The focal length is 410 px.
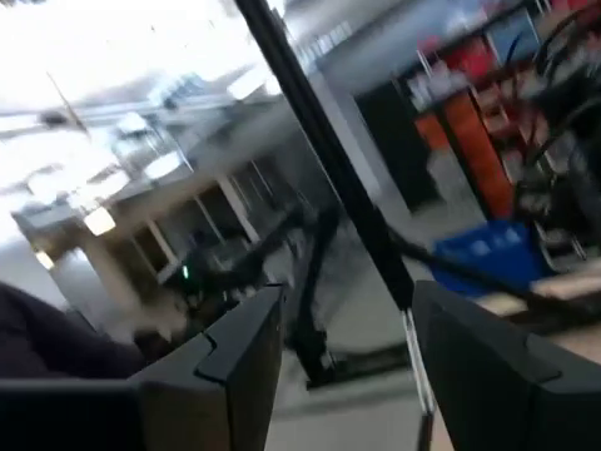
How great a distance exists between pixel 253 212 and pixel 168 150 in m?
1.165

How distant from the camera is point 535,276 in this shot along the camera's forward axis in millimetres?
2047

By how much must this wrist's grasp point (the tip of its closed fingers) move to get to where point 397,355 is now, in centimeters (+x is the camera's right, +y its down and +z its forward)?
(16.8, 22.1, 63.5)

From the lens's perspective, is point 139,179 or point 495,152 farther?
point 139,179

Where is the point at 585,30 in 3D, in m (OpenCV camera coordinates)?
(1.271, -0.868, 1.770)

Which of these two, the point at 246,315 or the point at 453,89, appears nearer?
the point at 246,315

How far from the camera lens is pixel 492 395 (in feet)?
0.221

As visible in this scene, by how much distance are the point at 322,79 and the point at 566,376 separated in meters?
4.573

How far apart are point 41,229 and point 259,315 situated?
15.849 feet

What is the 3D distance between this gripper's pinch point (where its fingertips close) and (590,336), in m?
0.621

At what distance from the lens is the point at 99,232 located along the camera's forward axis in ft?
14.249

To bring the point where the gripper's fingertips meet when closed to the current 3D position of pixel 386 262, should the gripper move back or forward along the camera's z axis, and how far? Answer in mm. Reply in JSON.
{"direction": "forward", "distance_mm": 554}

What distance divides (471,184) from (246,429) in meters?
2.764

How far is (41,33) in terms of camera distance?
275.1 centimetres

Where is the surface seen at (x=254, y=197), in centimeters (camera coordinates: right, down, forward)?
(-52.8, -32.5, 473.5)

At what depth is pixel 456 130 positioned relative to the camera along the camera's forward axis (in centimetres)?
250.7

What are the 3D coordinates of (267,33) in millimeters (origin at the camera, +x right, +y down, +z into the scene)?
(-50, -291, 614)

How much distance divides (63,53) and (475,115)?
2.872 m

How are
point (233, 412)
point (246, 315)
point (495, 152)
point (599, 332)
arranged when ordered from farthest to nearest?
point (495, 152) > point (599, 332) > point (246, 315) > point (233, 412)

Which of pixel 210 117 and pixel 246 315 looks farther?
pixel 210 117

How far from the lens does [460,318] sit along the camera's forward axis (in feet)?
0.261

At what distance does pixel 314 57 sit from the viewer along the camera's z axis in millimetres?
4295

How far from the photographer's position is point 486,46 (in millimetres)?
2146

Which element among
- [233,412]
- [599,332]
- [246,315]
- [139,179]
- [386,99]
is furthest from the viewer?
[139,179]

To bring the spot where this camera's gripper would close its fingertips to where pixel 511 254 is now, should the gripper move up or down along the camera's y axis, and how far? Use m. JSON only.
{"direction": "down", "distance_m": 0.134}

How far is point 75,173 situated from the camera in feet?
13.680

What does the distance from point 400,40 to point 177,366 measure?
437.7 cm
